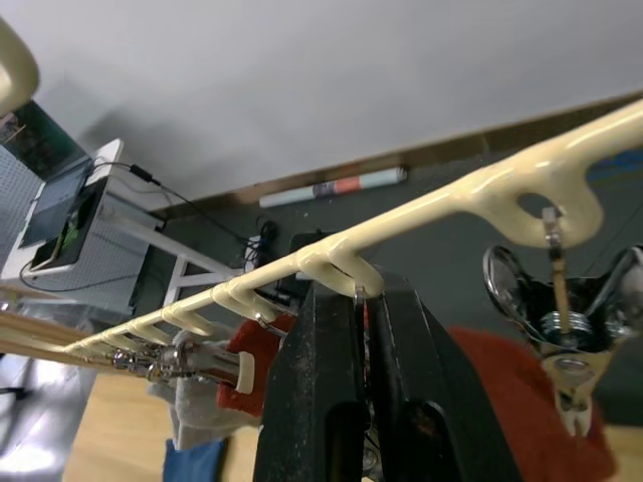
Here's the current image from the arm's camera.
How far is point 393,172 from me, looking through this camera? I'd say 114.5 centimeters.
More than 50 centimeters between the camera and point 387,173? Yes.
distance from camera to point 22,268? The depth is 108.0 centimeters.
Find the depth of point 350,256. Point 350,256 sits about 7.5 centimeters away.
